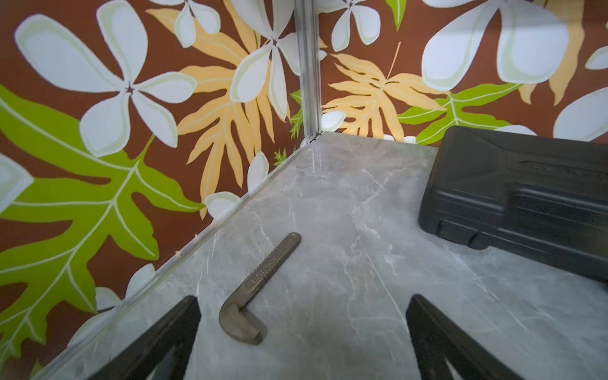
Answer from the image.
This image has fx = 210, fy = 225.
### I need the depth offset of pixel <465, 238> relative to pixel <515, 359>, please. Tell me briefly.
By about 68 millimetres.

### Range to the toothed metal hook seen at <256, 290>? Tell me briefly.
Close to 222 millimetres.

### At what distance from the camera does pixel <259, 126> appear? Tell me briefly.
Approximately 425 millimetres.

